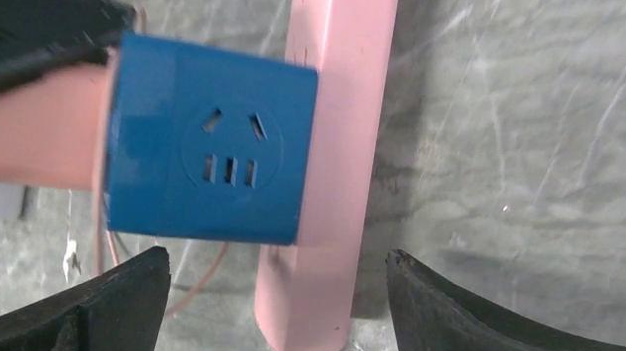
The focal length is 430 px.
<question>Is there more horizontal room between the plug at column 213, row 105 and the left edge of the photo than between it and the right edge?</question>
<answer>no</answer>
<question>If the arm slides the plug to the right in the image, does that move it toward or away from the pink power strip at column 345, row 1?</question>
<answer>toward</answer>
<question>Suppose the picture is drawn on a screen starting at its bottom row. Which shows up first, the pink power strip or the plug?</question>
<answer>the plug</answer>
